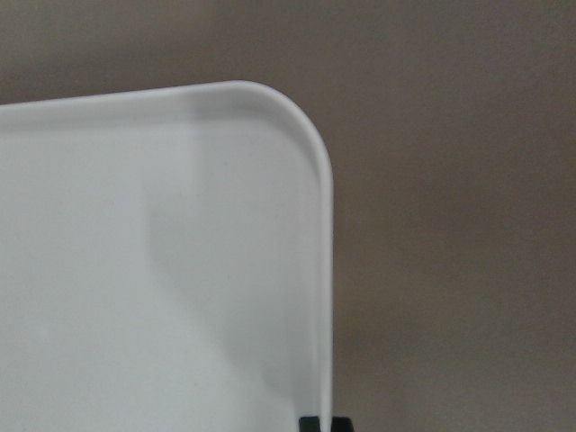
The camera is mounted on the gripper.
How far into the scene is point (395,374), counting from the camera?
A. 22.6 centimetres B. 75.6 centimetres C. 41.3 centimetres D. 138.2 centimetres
A

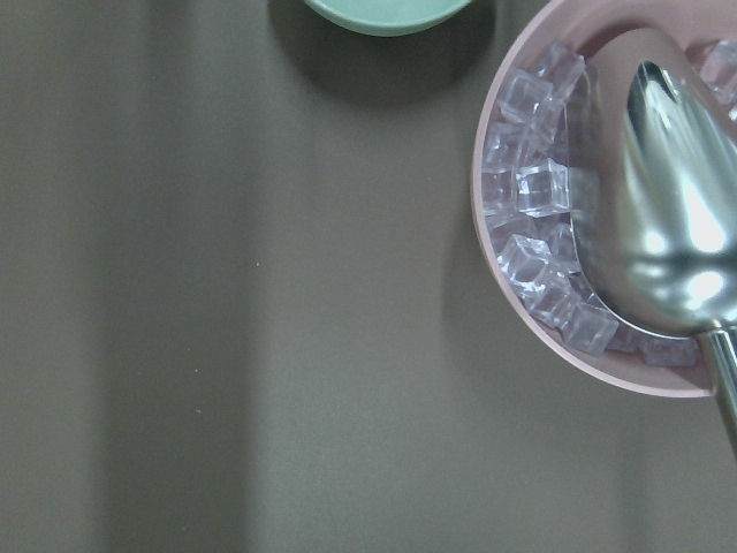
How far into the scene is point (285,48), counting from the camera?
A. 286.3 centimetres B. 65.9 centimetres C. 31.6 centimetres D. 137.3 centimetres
C

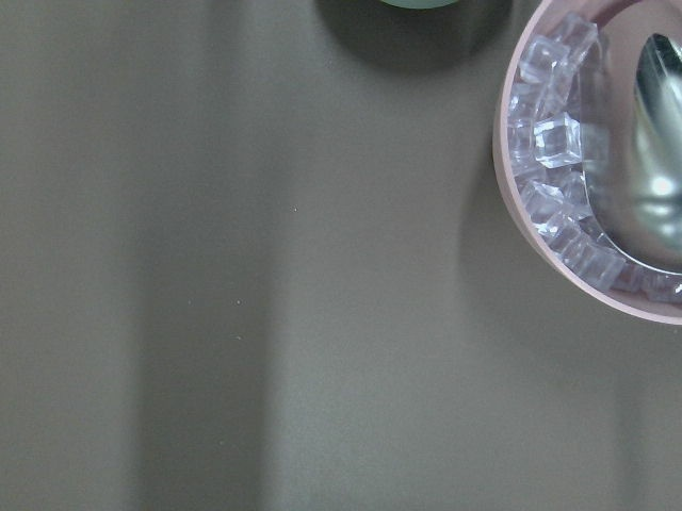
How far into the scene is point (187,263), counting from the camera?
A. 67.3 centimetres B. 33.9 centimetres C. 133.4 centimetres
B

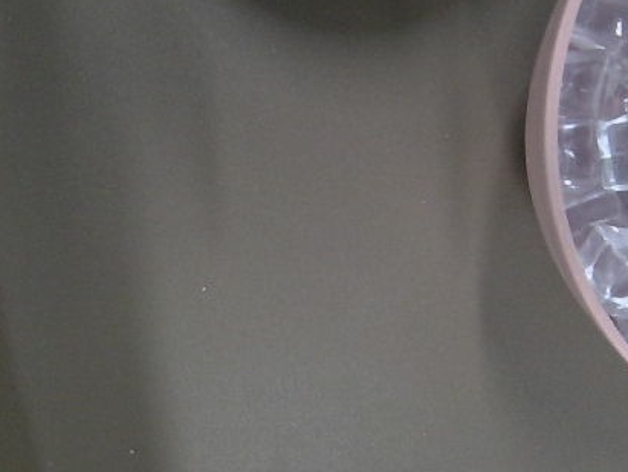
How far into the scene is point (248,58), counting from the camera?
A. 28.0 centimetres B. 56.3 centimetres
A

